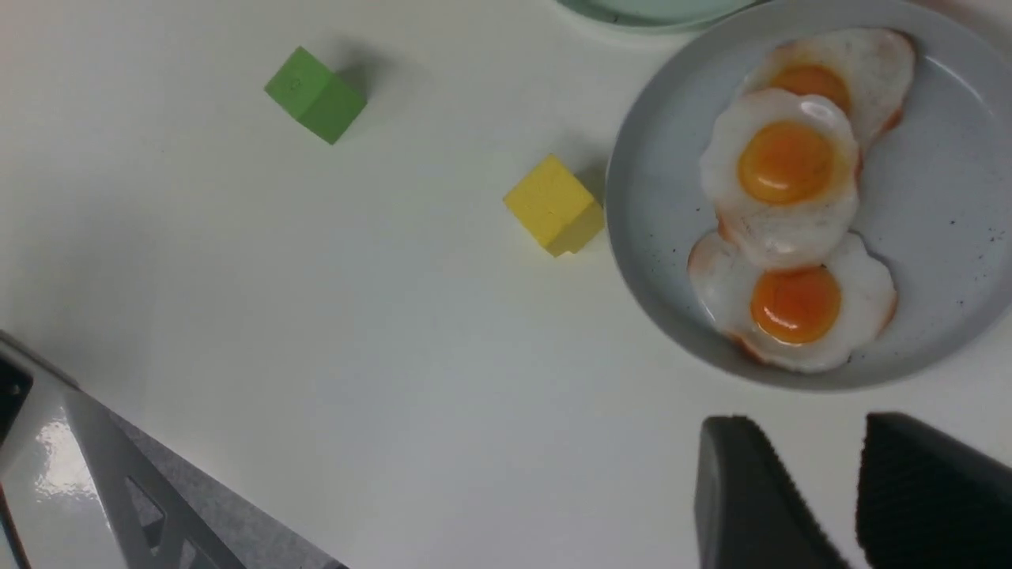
How far does the grey plate lie from the point of view of this shot?
Answer:
0.317 m
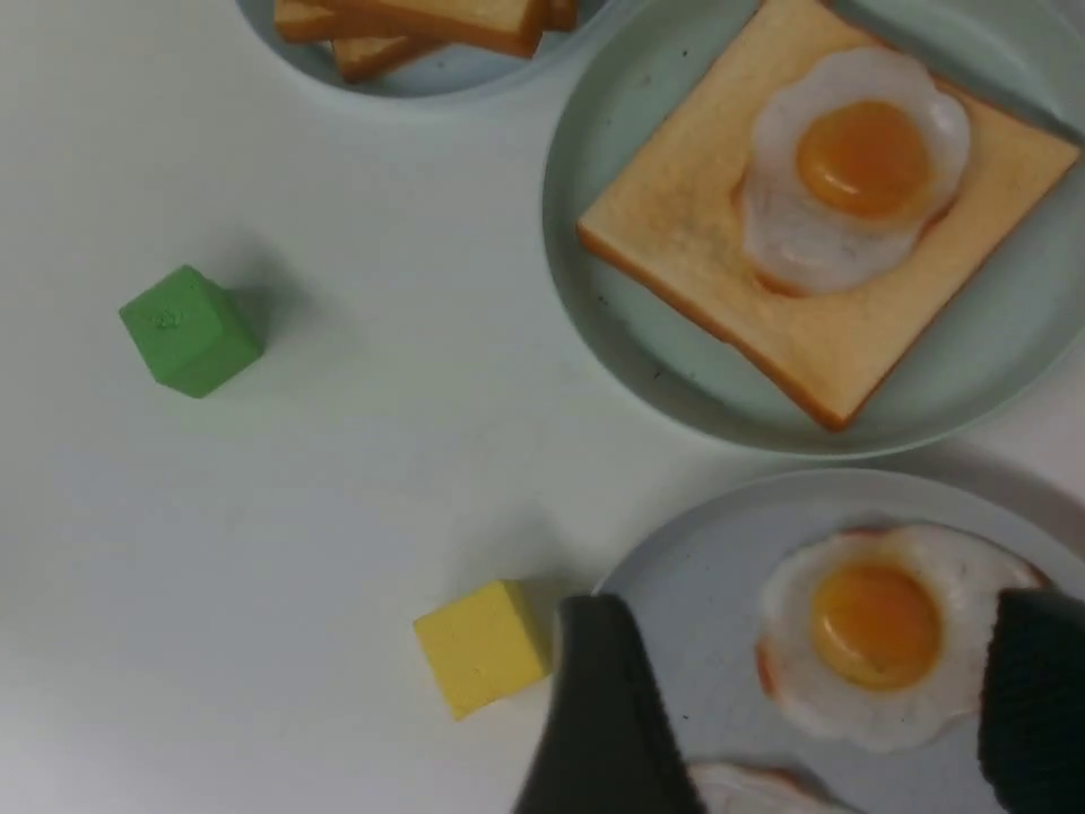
How far does the fried egg lie from the point of view of this shot?
Answer:
0.336 m
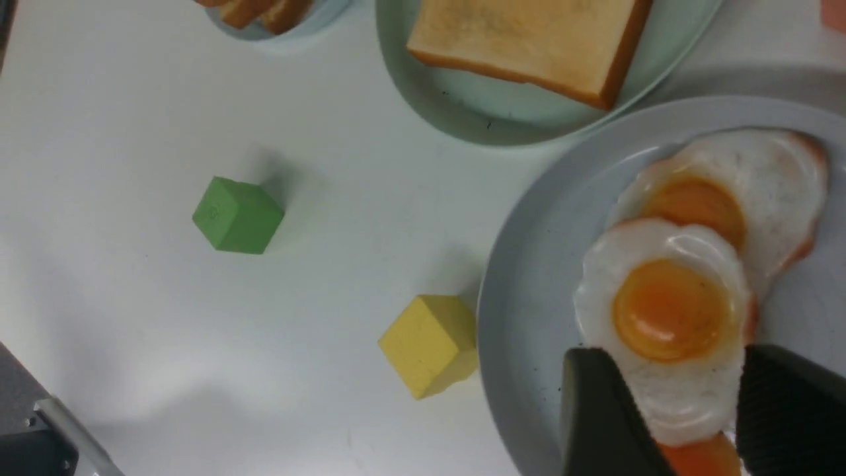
How far does the green cube lie from the point of view of this shot?
Answer:
0.364 m
